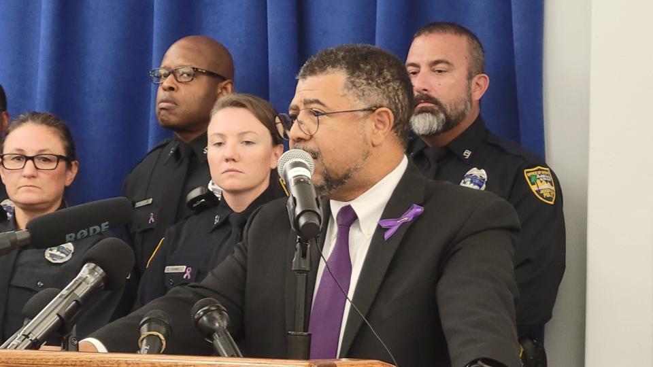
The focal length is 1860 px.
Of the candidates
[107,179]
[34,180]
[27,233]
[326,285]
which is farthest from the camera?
[107,179]

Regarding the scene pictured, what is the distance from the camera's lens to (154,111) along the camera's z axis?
8.45m

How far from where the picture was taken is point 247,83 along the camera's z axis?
8.27 m

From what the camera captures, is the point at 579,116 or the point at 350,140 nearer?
the point at 350,140

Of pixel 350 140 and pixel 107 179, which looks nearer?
pixel 350 140

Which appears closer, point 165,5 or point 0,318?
point 0,318

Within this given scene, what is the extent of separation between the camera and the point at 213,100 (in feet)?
26.2

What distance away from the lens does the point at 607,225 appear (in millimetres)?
6070

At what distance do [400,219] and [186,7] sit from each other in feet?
13.4

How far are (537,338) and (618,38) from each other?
1.22 metres

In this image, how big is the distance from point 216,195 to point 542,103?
4.40 ft

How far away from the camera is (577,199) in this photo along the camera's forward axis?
6945 millimetres

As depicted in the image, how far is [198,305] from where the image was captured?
142 inches

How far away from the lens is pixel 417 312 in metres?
4.48

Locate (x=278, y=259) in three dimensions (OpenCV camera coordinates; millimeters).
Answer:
(-126, 199, 4902)

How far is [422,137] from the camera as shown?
7.35 metres

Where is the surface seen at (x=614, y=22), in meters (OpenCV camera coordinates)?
(0.95, -0.53, 6.16)

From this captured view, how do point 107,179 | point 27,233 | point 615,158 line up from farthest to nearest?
1. point 107,179
2. point 615,158
3. point 27,233

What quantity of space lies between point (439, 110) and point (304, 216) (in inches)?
152

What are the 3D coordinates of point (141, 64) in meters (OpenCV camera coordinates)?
(-0.88, -0.57, 8.91)

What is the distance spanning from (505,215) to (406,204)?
30 cm

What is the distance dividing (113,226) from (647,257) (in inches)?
98.8

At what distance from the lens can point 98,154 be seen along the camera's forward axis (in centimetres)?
875
